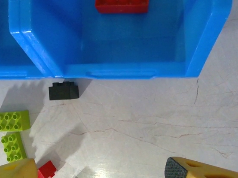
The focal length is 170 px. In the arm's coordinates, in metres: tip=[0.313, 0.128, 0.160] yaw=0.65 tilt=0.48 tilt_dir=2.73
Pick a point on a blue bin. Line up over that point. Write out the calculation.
Blue bin: at (126, 71)
Where the gripper would land: (127, 124)
Gap right in the image ≈ 0.005 m
Gap up in the image ≈ 0.066 m
Image right, in the arm's axes = (cos(yaw), sin(yaw)) = (cos(0.65), sin(0.65)) = (0.796, 0.605)
Image up, in the arm's axes = (-sin(yaw), cos(yaw)) = (-0.605, 0.796)
Move = gap right × image right + gap up × image up = 0.005 × (0.796, 0.605) + 0.066 × (-0.605, 0.796) = (-0.036, 0.056) m
Goal = tip + move = (0.313, 0.128) + (-0.036, 0.056) = (0.277, 0.184) m
Length of the move = √((-0.036)² + 0.056²) = 0.067 m
Lined up before moving (within 0.02 m)? 0.067 ≥ 0.02, so no
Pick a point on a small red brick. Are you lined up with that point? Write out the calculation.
Small red brick: at (46, 173)
Where the gripper would land: (127, 124)
Gap right in the image ≈ -0.119 m
Gap up in the image ≈ -0.075 m
Image right, in the arm's axes = (cos(yaw), sin(yaw)) = (cos(0.65), sin(0.65)) = (0.796, 0.605)
Image up, in the arm's axes = (-sin(yaw), cos(yaw)) = (-0.605, 0.796)
Move = gap right × image right + gap up × image up = -0.119 × (0.796, 0.605) + (-0.075) × (-0.605, 0.796) = (-0.049, -0.132) m
Goal = tip + move = (0.313, 0.128) + (-0.049, -0.132) = (0.264, -0.004) m
Length of the move = √((-0.049)² + (-0.132)²) = 0.141 m
Lined up (within 0.02 m)? 0.141 ≥ 0.02, so no
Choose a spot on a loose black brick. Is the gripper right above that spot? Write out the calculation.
Loose black brick: at (63, 91)
Where the gripper would land: (127, 124)
Gap right in the image ≈ -0.080 m
Gap up in the image ≈ 0.047 m
Image right, in the arm's axes = (cos(yaw), sin(yaw)) = (cos(0.65), sin(0.65)) = (0.796, 0.605)
Image up, in the arm's axes = (-sin(yaw), cos(yaw)) = (-0.605, 0.796)
Move = gap right × image right + gap up × image up = -0.080 × (0.796, 0.605) + 0.047 × (-0.605, 0.796) = (-0.092, -0.011) m
Goal = tip + move = (0.313, 0.128) + (-0.092, -0.011) = (0.221, 0.117) m
Length of the move = √((-0.092)² + (-0.011)²) = 0.093 m
Lined up (within 0.02 m)? 0.093 ≥ 0.02, so no
